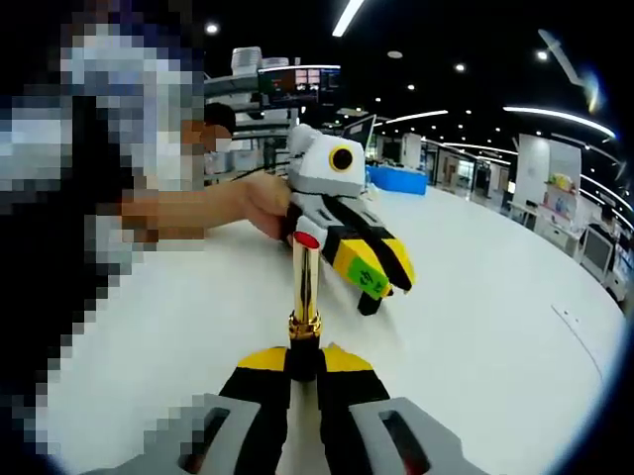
Q: Work out how far the white table located at (475,297) is from the camera's viewpoint. Give it in inches. Roughly is fine. Digits only.
A: 7
Q: Which of the surface at (279,242) and the lipstick located at (305,287) is the camera farther from?
A: surface at (279,242)
Q: At what distance from the camera does the surface at (474,267) appear (inches)? Roughly is fine. Digits only.
A: 9
Q: How far would I have to move to get from the lipstick located at (305,287) to the white table located at (475,297) in a straight line (inches)? Roughly is fine. Digits only.
A: 9
